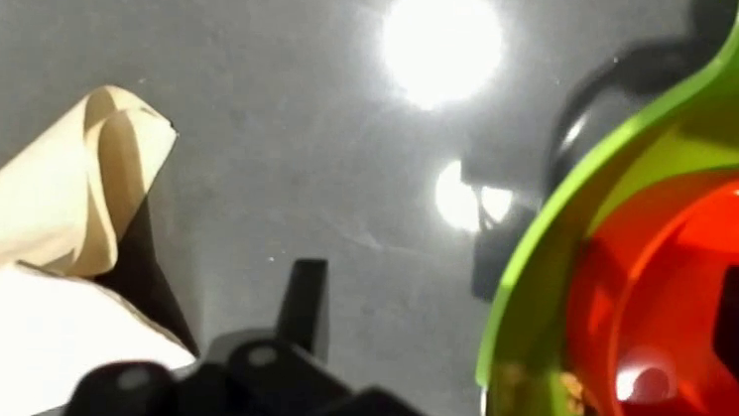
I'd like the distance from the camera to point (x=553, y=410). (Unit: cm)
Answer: 21.5 centimetres
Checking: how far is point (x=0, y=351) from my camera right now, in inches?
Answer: 11.5 inches
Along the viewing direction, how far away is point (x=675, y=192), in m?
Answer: 0.202 metres
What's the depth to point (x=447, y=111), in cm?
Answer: 24.8 centimetres
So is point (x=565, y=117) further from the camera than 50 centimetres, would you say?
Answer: no
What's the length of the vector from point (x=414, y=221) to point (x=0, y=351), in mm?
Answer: 173 millimetres
